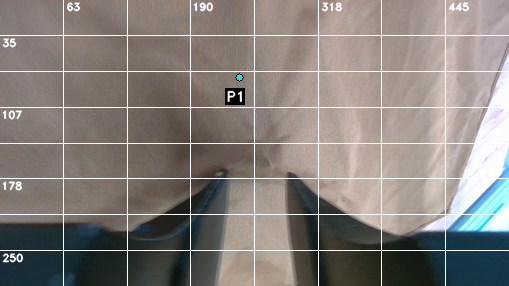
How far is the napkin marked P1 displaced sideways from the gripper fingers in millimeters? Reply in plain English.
The left/right displacement of the napkin marked P1 relative to the tool tip is 10 millimeters to the left.
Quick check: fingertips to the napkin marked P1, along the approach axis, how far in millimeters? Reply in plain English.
Depth-wise, along the approach, the napkin marked P1 lies in front of the fingers by 36 millimeters.
